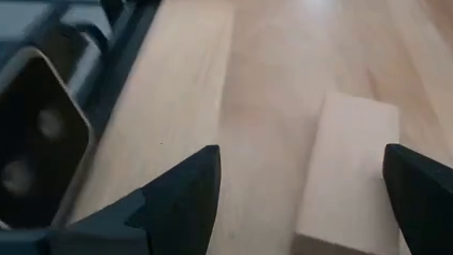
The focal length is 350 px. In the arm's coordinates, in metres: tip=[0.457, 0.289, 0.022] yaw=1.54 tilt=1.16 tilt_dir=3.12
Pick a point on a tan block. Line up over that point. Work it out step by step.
Tan block: at (351, 176)
Where the gripper would land: (300, 174)
Gap right in the image ≈ 0.016 m
Gap up in the image ≈ -0.002 m
Image right, in the arm's axes = (cos(yaw), sin(yaw)) = (cos(1.54), sin(1.54)) = (0.031, 1.000)
Image up, in the arm's axes = (-sin(yaw), cos(yaw)) = (-1.000, 0.031)
Move = gap right · image right + gap up · image up = 0.016 · (0.031, 1.000) + (-0.002) · (-1.000, 0.031) = (0.002, 0.016) m
Goal = tip + move = (0.457, 0.289) + (0.002, 0.016) = (0.459, 0.305) m
Distance to move = √(0.002² + 0.016²) = 0.016 m
Lined up before moving (within 0.02 m)? 0.016 < 0.02, so yes
